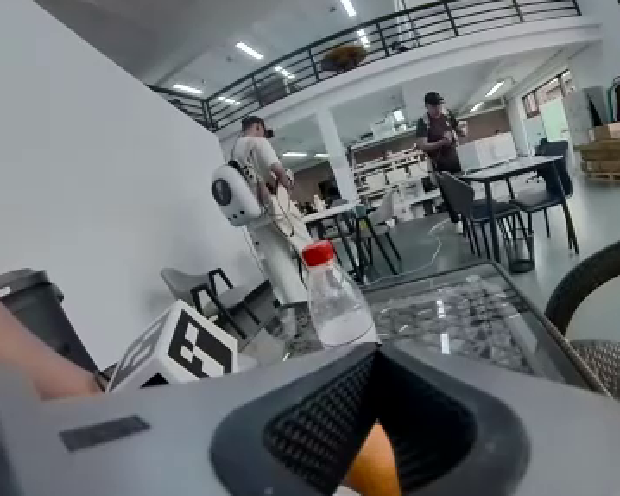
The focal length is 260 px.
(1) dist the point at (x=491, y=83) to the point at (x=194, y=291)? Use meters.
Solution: 6.4
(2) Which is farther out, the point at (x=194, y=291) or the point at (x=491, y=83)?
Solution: point at (x=491, y=83)
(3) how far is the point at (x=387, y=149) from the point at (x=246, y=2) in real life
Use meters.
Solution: 4.1
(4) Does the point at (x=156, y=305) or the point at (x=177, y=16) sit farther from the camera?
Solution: point at (x=177, y=16)
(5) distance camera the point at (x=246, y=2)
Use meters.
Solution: 3.9
